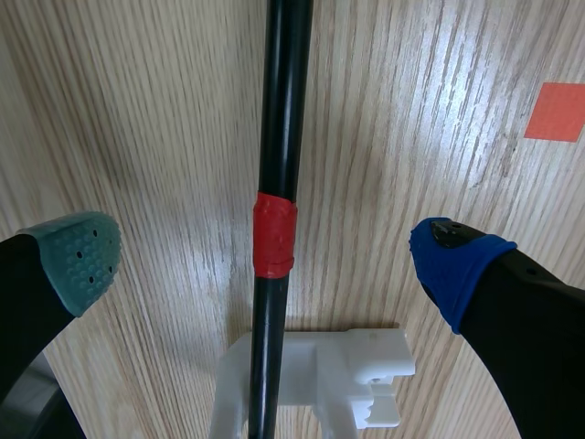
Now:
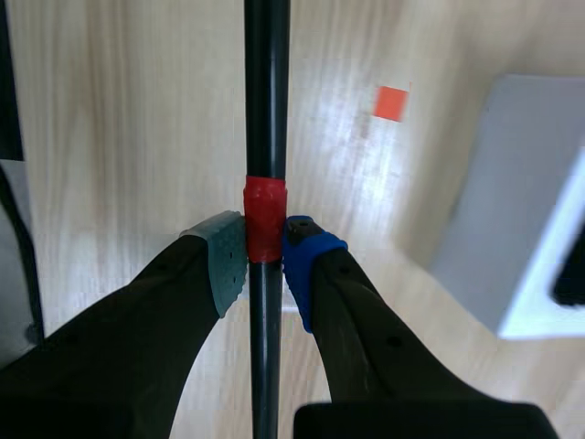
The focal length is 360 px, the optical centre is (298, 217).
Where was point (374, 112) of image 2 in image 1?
[526, 133]
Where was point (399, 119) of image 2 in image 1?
[573, 137]
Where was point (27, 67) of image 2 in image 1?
out of view
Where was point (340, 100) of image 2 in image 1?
[464, 120]
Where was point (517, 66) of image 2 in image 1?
out of view
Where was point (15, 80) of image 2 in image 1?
out of view
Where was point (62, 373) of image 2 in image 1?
on the gripper
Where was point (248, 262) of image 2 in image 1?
on the gripper
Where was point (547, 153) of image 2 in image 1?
out of view
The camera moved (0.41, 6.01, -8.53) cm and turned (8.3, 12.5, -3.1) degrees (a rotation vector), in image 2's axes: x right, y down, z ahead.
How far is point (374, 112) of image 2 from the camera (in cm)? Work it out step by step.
In image 1: (526, 133)
Lens distortion: small
With the camera's turn undone = (526, 133) rotated by (-8.3, -12.5, 3.1) degrees = (427, 201)
Disparity in y = 201 − 112 = 89 px
Pixels from centre = 201 − 217 = -16 px
Depth = (focal length × move down − pixels from centre × move ahead) ÷ disparity = (360 × 6.01 − (-16) × (-8.53)) ÷ 89 = (2163.6 − 136.48) ÷ 89 = 2027.12 ÷ 89 = 22.8 cm
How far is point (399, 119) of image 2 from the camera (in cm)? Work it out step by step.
In image 1: (573, 137)
Lens distortion: too large to triangulate
Depth by eye ≈ 23.4 cm
